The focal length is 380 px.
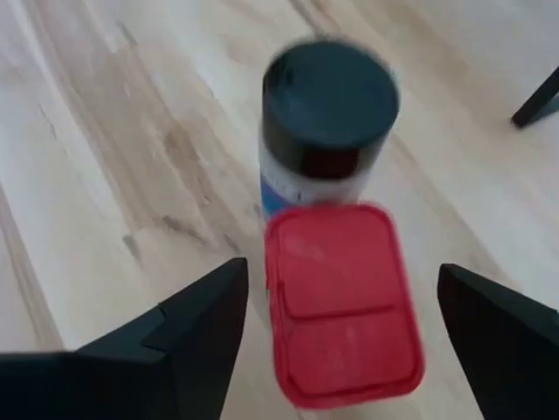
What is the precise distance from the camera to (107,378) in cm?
4.6

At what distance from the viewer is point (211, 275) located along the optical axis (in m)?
0.094

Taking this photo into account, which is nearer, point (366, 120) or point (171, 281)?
point (366, 120)

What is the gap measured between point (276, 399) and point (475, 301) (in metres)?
0.132

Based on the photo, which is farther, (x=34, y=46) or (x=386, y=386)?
(x=34, y=46)

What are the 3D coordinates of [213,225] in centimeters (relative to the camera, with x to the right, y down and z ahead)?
(-3.7, 0.9, 21.8)

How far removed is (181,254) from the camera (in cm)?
21.1

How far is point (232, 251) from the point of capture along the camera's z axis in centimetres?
21.3

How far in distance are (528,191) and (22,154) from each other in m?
0.312

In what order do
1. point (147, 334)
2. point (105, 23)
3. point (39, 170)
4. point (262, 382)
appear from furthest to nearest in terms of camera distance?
point (105, 23)
point (39, 170)
point (262, 382)
point (147, 334)

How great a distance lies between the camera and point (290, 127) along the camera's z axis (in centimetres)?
11.3

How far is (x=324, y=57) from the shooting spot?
0.124m

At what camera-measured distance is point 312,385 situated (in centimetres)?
11.1

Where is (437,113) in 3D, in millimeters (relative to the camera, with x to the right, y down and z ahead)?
(110, -67, 254)

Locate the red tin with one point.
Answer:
[344,296]

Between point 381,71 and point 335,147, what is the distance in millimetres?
34

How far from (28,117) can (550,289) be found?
330mm

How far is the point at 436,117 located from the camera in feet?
0.831
